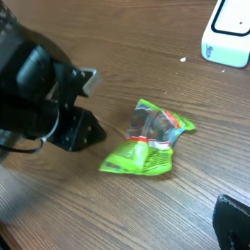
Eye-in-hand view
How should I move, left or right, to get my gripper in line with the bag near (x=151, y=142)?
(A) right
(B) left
A
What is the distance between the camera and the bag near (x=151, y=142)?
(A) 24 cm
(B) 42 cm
B
